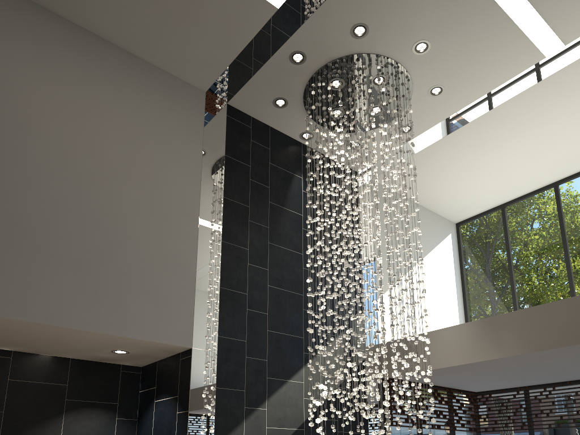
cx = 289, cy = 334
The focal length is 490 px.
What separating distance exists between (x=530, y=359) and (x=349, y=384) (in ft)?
7.53

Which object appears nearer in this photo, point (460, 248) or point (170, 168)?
point (170, 168)

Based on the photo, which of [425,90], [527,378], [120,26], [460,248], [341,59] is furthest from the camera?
[460,248]

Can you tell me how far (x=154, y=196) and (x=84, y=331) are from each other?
1640mm

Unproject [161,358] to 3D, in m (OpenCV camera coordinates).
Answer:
(-1.45, 0.27, 5.54)

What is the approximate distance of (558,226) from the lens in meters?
7.55

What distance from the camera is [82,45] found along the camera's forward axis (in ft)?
16.2

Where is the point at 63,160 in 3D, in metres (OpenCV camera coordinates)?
(-2.11, -1.63, 4.56)

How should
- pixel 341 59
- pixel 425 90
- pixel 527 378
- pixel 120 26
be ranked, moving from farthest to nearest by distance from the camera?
pixel 527 378 > pixel 425 90 > pixel 341 59 > pixel 120 26

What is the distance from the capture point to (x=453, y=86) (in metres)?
5.75

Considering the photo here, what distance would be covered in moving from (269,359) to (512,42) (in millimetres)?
4268

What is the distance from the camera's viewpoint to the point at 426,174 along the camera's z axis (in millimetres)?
7492

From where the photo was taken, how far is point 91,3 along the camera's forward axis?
15.5ft

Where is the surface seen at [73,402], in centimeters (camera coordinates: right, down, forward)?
(-240, 76, 541)

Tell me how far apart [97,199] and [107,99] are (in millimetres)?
1131

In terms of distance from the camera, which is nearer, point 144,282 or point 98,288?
point 98,288

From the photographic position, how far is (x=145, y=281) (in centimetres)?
484

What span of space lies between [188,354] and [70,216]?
1.72 m

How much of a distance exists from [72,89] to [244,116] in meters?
2.10

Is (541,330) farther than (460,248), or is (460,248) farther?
(460,248)

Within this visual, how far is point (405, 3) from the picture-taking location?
4.71 m

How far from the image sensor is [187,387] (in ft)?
16.3

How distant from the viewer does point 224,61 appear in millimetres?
5387
